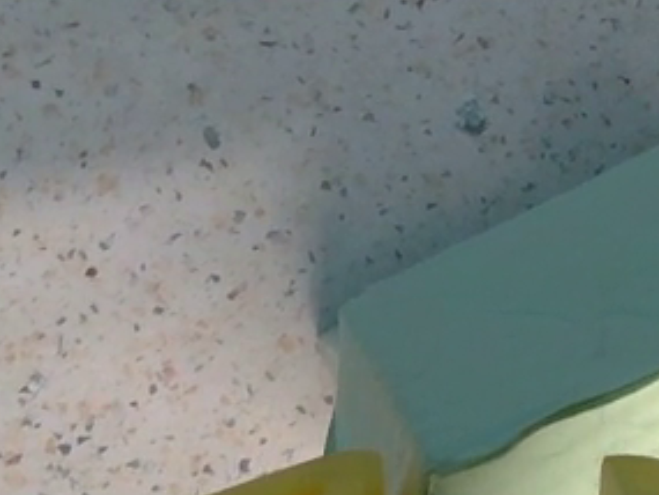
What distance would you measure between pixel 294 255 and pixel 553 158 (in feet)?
0.229

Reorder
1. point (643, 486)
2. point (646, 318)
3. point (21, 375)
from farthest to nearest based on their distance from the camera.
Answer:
point (21, 375) > point (646, 318) > point (643, 486)

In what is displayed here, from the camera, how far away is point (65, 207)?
0.221 m

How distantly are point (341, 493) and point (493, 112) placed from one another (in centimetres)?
15.9

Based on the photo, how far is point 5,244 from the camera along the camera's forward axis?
0.220 meters

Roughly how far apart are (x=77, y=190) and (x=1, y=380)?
4.5 cm

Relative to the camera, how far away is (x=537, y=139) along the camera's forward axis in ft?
0.740

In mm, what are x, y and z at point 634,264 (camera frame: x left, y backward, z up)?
(-40, -115, -2)

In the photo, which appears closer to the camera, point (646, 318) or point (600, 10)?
point (646, 318)

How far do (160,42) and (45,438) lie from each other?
0.095 metres

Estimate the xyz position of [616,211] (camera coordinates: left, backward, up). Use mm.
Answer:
(-40, -122, 5)

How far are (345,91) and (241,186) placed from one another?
3.4cm

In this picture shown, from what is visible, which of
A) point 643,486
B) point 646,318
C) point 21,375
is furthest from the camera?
point 21,375

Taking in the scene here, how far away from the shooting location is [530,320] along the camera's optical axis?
113 mm

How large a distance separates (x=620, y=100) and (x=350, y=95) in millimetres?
71

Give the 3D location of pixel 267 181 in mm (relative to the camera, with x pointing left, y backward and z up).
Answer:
(14, -223, 16)

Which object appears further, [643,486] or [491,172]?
[491,172]

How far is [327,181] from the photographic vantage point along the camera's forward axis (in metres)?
0.223

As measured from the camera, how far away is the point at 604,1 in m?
0.226

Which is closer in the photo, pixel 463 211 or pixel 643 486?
pixel 643 486

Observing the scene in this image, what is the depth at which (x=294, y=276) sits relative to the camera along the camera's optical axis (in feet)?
0.731

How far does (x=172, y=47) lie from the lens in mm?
222

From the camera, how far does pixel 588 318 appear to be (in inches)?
4.37
